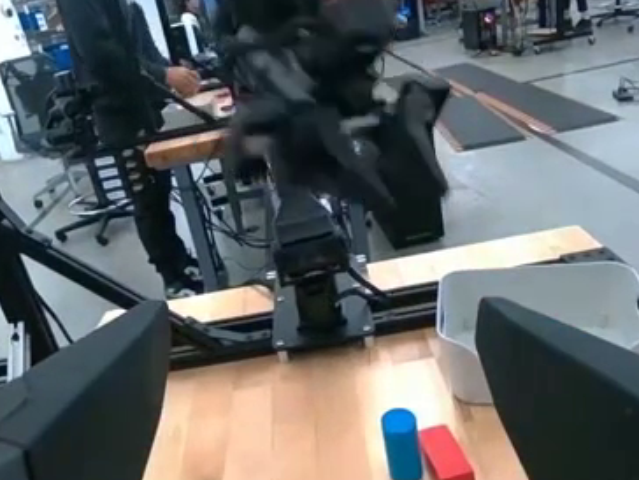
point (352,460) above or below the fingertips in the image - below
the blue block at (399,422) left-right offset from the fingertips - 9.1 cm to the right
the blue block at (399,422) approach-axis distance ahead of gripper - 29.2 cm
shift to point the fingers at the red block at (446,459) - 13.4 cm to the right, then 30.3 cm down
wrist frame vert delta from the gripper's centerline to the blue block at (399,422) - 26.7 cm down
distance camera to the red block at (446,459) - 48.5 cm
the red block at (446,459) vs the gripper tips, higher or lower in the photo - lower
